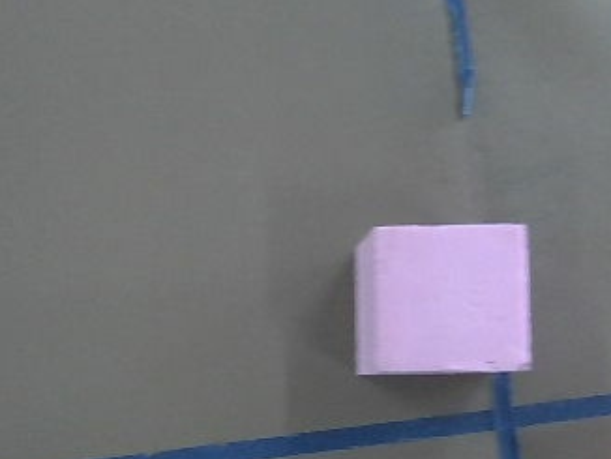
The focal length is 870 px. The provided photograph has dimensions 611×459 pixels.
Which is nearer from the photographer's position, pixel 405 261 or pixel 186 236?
pixel 405 261

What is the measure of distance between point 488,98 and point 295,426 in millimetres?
187

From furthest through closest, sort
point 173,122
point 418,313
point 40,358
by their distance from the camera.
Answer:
1. point 173,122
2. point 40,358
3. point 418,313

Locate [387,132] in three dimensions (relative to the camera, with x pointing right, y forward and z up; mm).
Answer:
(40, 434, 47)

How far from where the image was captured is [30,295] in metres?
0.404

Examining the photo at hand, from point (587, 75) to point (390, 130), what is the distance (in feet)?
0.339

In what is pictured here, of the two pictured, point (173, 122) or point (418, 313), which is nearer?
point (418, 313)

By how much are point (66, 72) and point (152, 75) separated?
4.2 centimetres

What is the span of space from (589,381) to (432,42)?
183mm

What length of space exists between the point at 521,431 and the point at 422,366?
3.53 inches

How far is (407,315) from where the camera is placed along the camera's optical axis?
35.9 cm

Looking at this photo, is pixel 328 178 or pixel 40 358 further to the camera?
pixel 328 178

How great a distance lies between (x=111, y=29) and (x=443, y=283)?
206 millimetres

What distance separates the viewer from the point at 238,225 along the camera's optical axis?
0.420m

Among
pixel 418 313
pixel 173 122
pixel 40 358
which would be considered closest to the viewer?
pixel 418 313

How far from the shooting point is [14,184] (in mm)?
413

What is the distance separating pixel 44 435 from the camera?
393mm

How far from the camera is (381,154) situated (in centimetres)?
43.2

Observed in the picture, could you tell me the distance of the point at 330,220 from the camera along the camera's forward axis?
0.424 meters

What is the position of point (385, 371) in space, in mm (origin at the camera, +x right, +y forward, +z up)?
(33, 354, -58)

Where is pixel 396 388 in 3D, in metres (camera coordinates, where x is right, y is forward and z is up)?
(0.043, 0.412, -0.076)

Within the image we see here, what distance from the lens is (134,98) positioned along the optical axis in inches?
16.78

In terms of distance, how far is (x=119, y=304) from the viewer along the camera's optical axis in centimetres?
40.8
